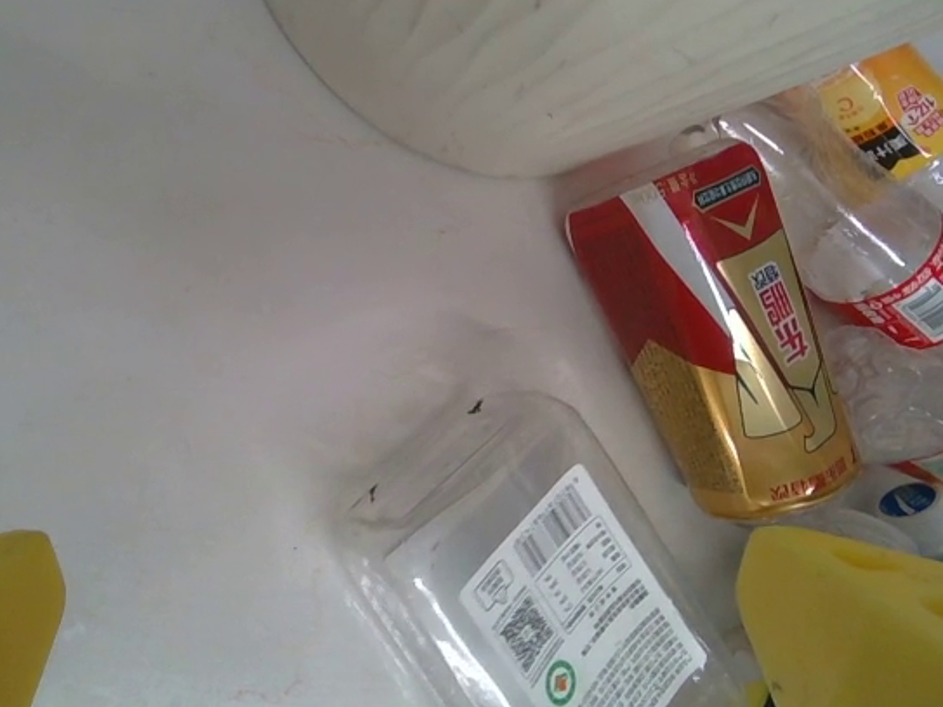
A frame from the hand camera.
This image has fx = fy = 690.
my fingertips and the white label at (567, 601): how far apart? ~14.2 centimeters
Which way, and how far, should the hand shift sideways to be centered on the blue label at (905, 501)? Right 24.7 centimeters
I'd like the distance from the camera to the blue label at (905, 501). ~32.7 centimeters
